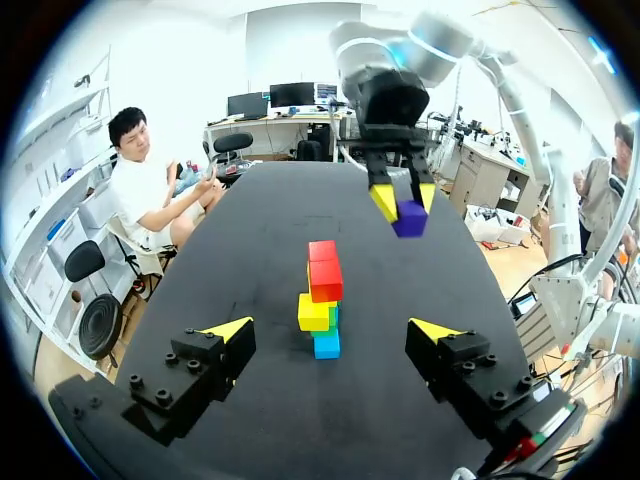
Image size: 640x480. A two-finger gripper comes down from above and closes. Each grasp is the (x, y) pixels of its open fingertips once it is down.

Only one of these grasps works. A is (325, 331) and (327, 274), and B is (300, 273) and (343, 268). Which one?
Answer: B

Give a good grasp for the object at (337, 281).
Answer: [[300, 282], [346, 279]]

